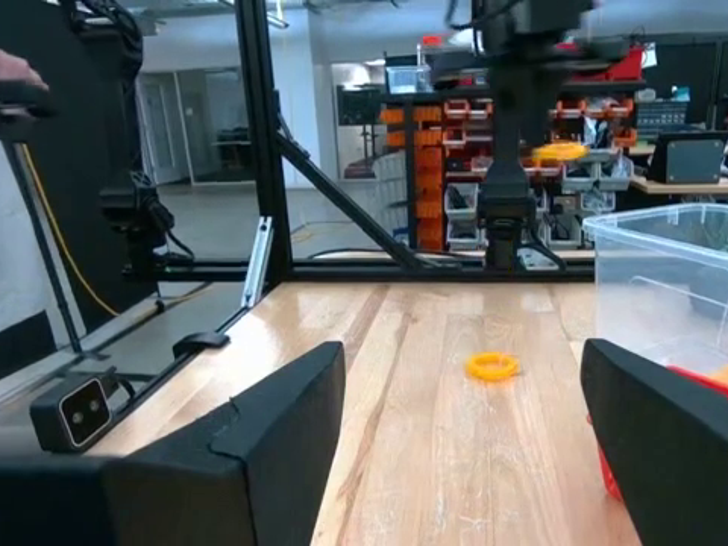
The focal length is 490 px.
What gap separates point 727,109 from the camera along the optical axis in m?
3.31

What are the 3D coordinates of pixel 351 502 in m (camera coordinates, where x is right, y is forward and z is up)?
(-0.008, 0.336, -0.158)

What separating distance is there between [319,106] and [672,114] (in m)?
3.01

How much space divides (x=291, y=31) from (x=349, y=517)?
4998 millimetres

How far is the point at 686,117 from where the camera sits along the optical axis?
3.34 m

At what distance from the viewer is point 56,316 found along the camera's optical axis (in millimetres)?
2611

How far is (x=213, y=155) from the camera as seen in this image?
4.78 metres

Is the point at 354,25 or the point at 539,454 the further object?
the point at 354,25

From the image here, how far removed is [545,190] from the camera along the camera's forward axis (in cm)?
221.1

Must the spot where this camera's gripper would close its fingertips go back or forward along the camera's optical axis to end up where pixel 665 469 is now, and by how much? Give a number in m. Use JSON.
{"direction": "back", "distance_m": 0.035}

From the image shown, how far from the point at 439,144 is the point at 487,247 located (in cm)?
193.8

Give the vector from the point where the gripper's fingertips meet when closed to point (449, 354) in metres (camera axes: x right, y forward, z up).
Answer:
(0.074, 0.427, -0.070)

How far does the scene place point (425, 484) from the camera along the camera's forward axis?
34.7 centimetres

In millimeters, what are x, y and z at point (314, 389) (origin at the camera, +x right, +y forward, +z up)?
(-8, 84, -20)

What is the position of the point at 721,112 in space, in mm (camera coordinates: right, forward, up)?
(2610, 3323, 1174)

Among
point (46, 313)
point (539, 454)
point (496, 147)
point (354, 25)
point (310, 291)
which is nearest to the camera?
point (539, 454)

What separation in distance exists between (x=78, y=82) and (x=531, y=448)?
304.5 cm

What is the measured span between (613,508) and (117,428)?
16.08 inches

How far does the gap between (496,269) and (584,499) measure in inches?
18.09

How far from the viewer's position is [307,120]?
475.5cm

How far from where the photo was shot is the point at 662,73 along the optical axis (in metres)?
3.35

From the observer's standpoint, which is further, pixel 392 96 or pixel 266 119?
pixel 392 96

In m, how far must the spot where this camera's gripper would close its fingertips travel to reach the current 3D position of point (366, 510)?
0.26

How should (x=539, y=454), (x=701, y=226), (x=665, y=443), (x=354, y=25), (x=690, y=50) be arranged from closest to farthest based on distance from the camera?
(x=665, y=443)
(x=539, y=454)
(x=701, y=226)
(x=690, y=50)
(x=354, y=25)

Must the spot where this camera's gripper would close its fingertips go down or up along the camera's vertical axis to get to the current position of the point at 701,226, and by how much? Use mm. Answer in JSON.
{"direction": "up", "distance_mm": 68}

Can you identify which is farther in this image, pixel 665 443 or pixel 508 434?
pixel 508 434

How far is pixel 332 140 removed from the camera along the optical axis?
473.6 cm
